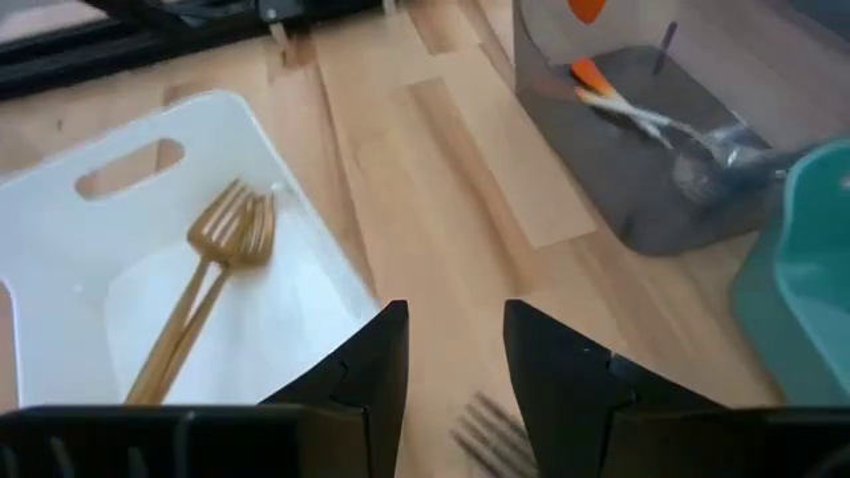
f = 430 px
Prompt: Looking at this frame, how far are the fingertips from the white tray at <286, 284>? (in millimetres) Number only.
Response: 166

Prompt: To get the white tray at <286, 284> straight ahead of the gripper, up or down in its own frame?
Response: down

